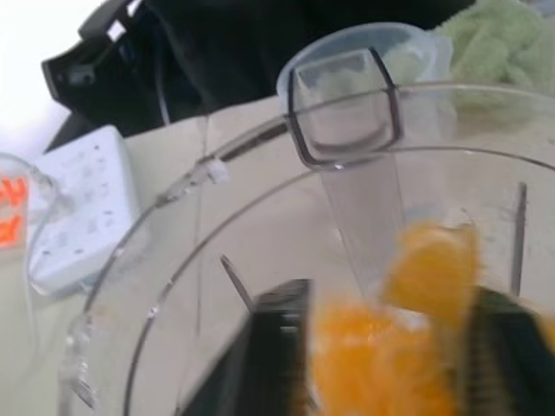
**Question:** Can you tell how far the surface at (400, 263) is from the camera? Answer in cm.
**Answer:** About 9.8 cm.

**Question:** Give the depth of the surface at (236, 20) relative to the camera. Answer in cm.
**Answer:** Approximately 61.9 cm.

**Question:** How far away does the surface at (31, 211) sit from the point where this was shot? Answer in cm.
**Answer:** Approximately 46.8 cm.

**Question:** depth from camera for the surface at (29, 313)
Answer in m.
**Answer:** I'd estimate 0.403 m.

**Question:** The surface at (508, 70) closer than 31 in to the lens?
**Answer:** Yes.

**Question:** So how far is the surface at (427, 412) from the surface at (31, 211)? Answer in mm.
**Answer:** Estimated: 441 mm.

